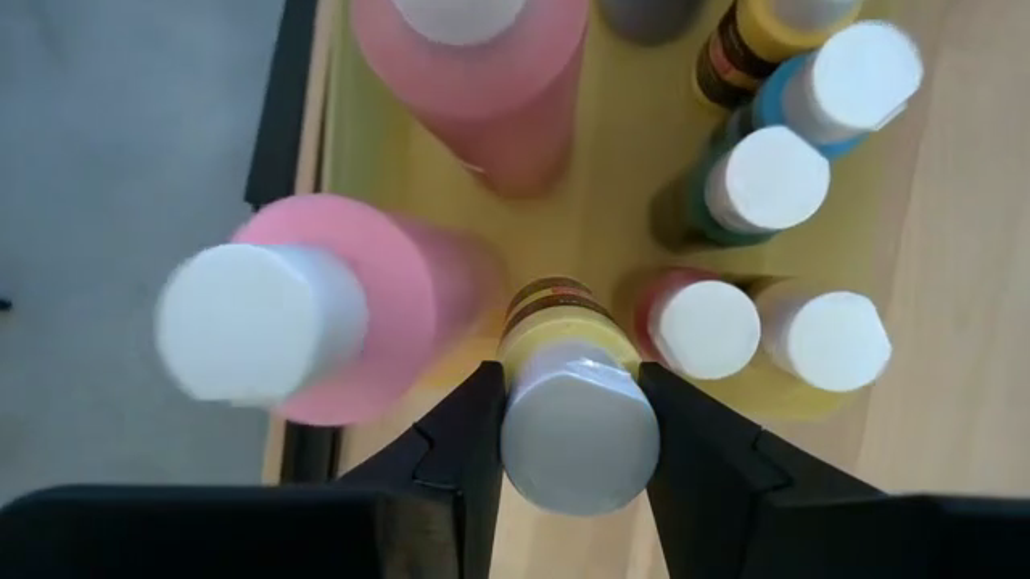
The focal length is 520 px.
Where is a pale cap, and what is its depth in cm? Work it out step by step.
Location: (580, 438)
Endpoints: (508, 410), (657, 450)
Span in the image = √((657 - 508)² + (450 - 410)²) = 154 px
Actual span ≈ 2.5 cm
Distance = focal length × actual span / span in the image = 520 × 2.5 / 154 = 8.4 cm
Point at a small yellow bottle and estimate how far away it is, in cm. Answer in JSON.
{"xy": [560, 322], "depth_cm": 10.9}
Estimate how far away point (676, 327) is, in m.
0.139
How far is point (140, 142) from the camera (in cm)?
113.4
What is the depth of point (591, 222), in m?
0.239
